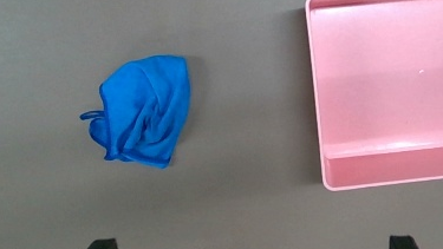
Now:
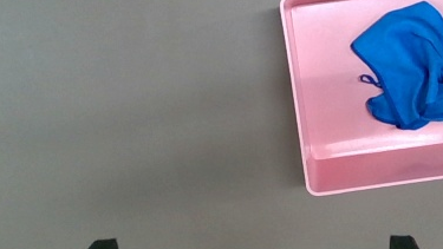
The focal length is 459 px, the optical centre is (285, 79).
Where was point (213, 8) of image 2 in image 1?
[235, 8]
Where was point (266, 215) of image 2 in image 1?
[278, 212]
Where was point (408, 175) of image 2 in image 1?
[420, 173]
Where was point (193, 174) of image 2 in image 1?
[208, 169]
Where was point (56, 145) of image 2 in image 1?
[73, 137]
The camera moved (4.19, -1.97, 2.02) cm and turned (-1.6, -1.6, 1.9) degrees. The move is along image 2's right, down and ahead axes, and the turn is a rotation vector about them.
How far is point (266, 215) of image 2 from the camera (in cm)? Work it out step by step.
Match in image 1: (278, 212)
Lens distortion: small
Corrected for the turn = (278, 212) rotated by (1.6, 1.6, -1.9) degrees = (295, 198)
Shift in x = 295 - 266 = 29 px
Pixels from centre = 295 - 285 = 10 px
Depth = (focal length · move right - pixels from centre · move ahead) / shift = (459 · 4.19 - 10 · 2.02) / 29 = (1923.21 - 20.2) / 29 = 1903.01 / 29 = 65.6 cm
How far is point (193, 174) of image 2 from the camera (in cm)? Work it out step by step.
Match in image 1: (208, 169)
Lens distortion: small
Corrected for the turn = (208, 169) rotated by (1.6, 1.6, -1.9) degrees = (224, 158)
Shift in x = 224 - 193 = 31 px
Pixels from centre = 224 - 285 = -61 px
Depth = (focal length · move right - pixels from centre · move ahead) / shift = (459 · 4.19 - (-61) · 2.02) / 31 = (1923.21 - (-123.22)) / 31 = 2046.43 / 31 = 66.0 cm
